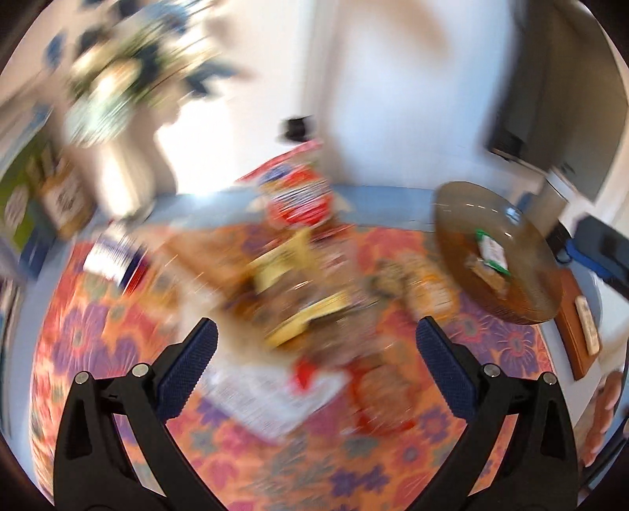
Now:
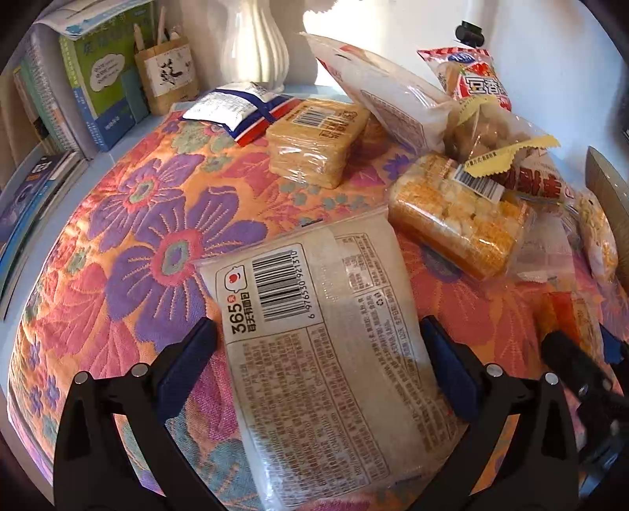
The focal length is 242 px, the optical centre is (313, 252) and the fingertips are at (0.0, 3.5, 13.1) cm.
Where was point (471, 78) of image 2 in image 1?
[283, 196]
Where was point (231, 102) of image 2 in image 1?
[114, 255]
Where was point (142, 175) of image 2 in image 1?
[73, 322]
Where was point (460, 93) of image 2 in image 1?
[270, 218]
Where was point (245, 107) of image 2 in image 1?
[124, 261]
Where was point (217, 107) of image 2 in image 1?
[106, 259]
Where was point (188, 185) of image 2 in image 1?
[107, 333]
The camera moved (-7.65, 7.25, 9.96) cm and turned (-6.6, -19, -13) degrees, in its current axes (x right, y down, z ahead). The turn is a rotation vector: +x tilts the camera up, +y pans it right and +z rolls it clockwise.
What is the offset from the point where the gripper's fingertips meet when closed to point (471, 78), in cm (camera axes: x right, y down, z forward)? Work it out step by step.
In image 1: (283, 196)
Lens distortion: too large to triangulate
Depth ≈ 14.0 cm
Right of the camera ≈ 14.3 cm
Down from the camera ≈ -15.8 cm
Offset = (right, down, depth) - fingertips = (14.3, -15.8, 14.0) - (0.0, 3.5, 13.1) = (14.3, -19.3, 0.9) cm
Between the fingers? no
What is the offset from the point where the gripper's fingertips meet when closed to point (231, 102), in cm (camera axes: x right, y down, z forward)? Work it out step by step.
In image 1: (114, 255)
Lens distortion: too large to triangulate
Depth ≈ 18.8 cm
Right of the camera ≈ -7.8 cm
Down from the camera ≈ -14.3 cm
Offset = (right, down, depth) - fingertips = (-7.8, -14.3, 18.8) - (0.0, 3.5, 13.1) = (-7.8, -17.8, 5.7) cm
Between the fingers? no
